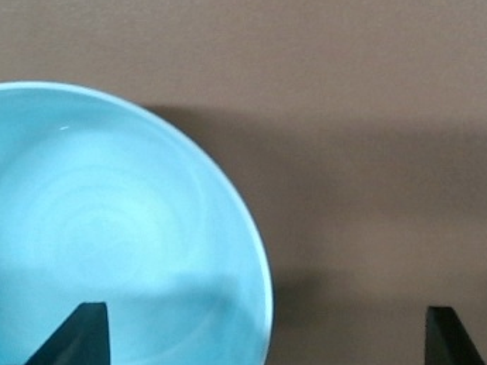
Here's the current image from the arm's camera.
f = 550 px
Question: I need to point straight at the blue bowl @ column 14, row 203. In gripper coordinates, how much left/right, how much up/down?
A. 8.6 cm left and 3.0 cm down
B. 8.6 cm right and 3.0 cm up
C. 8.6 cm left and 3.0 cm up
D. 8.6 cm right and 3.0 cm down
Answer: C

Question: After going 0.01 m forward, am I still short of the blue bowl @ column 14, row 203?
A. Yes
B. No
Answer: A

